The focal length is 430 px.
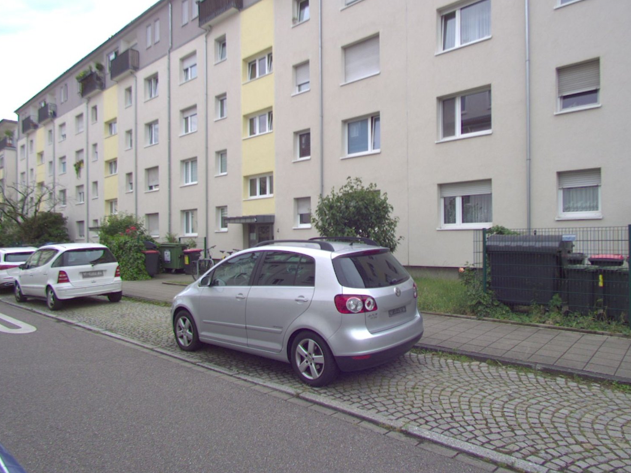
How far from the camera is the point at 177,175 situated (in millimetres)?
24256

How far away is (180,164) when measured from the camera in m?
24.2

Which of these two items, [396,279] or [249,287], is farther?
[249,287]

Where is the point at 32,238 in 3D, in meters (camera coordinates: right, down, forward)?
(-20.90, 0.16, 32.49)

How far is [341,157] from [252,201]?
5.49 m

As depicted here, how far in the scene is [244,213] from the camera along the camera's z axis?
20108 mm

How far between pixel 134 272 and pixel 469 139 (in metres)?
12.8

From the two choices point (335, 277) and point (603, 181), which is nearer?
point (335, 277)

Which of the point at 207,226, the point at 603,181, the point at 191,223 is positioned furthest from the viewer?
the point at 191,223

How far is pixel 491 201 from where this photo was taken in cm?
1288

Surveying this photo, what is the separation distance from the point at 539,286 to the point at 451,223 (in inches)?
268

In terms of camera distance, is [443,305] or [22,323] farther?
[22,323]

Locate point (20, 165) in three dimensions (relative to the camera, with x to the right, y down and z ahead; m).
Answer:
(-30.56, -7.20, 45.67)

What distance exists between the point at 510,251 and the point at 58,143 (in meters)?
40.7

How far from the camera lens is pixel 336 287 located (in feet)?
14.9

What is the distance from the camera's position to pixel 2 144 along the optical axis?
51.7 metres

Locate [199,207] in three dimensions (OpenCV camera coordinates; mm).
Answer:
(-6086, -1504, 22764)

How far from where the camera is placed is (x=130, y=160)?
2828 cm

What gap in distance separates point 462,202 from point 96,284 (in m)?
10.5

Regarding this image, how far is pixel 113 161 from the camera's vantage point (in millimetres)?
30470

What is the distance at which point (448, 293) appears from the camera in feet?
29.7

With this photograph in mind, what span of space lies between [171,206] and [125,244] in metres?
7.90

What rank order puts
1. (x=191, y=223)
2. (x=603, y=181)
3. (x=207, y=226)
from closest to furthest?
(x=603, y=181) < (x=207, y=226) < (x=191, y=223)
